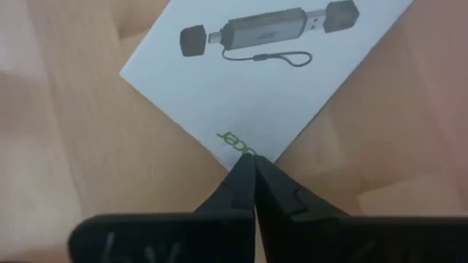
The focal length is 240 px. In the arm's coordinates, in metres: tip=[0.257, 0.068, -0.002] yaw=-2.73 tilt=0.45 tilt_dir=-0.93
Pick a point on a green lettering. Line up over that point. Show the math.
Green lettering: pixel (235, 140)
Going straight down, the gripper lands at: (256, 169)
Gap right in the image ≈ -0.009 m
Gap up in the image ≈ 0.014 m
Image right, in the arm's axes = (cos(yaw), sin(yaw)) = (cos(-2.73), sin(-2.73)) = (-0.916, -0.400)
Image up, in the arm's axes = (-sin(yaw), cos(yaw)) = (0.400, -0.916)
Move = gap right * image right + gap up * image up = -0.009 * (-0.916, -0.400) + 0.014 * (0.400, -0.916) = (0.014, -0.009) m
Target = tip + move = (0.257, 0.068) + (0.014, -0.009) = (0.271, 0.059) m
Length of the move = sqrt(0.014^2 + (-0.009)^2) = 0.017 m
Already lined up (within 0.02 m)? 0.017 < 0.02, so yes
